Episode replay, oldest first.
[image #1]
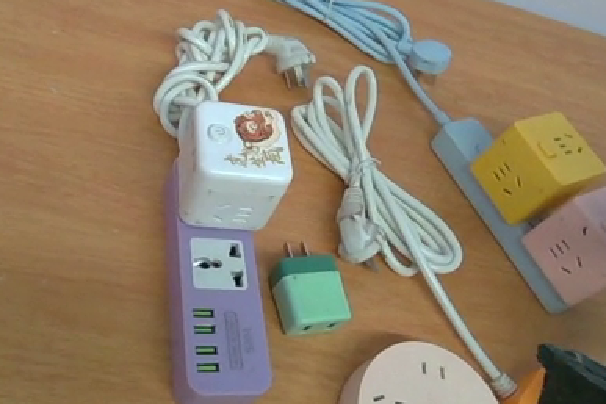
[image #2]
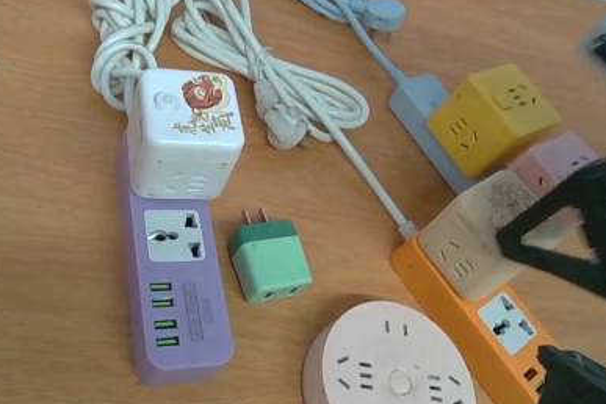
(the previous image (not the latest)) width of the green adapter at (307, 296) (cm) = 4.5
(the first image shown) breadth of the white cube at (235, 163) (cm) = 6.6
